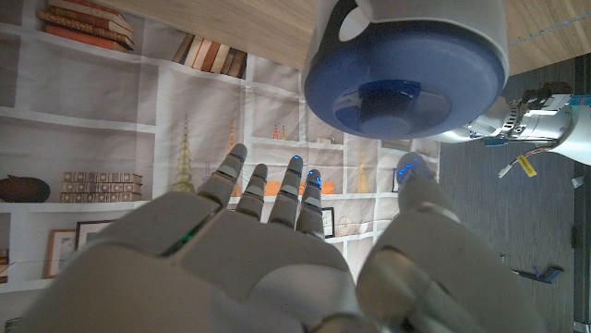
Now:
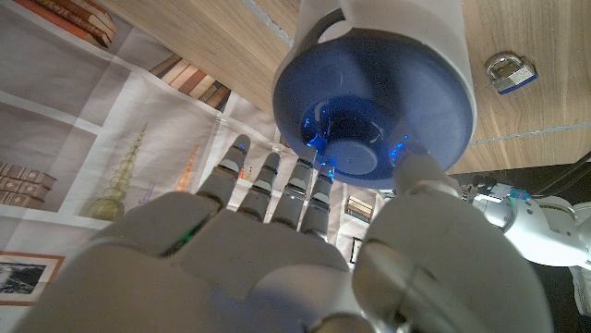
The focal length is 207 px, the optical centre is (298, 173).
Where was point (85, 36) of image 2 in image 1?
[113, 45]
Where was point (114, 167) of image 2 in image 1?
[176, 156]
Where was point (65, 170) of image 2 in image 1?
[144, 168]
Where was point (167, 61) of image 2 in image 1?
[183, 44]
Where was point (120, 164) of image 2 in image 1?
[179, 152]
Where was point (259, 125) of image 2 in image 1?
[282, 80]
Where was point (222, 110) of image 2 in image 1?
[244, 77]
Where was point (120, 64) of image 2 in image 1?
[148, 62]
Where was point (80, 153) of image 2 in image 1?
[149, 151]
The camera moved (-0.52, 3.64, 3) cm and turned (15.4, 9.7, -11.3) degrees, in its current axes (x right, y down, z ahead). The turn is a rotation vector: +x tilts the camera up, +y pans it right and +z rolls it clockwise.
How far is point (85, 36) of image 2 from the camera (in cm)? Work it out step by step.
Same point in image 1: (113, 45)
Lens distortion: small, but non-square pixels can throw off triangulation
Depth ≈ 42.8 cm
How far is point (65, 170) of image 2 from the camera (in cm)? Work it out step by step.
Same point in image 1: (144, 168)
Lens distortion: small
Without the rotation = (144, 168) rotated by (-15.4, -9.7, 11.3) degrees = (78, 188)
Disparity in y = 188 − 170 = 18 px
Pixels from centre = 188 − 173 = 15 px
Depth = (focal length × move down − pixels from centre × move ahead) / disparity = (207 × 3.64 − 15 × 3) / 18 = (753.48 − 45) / 18 = 708.48 / 18 = 39.4 cm
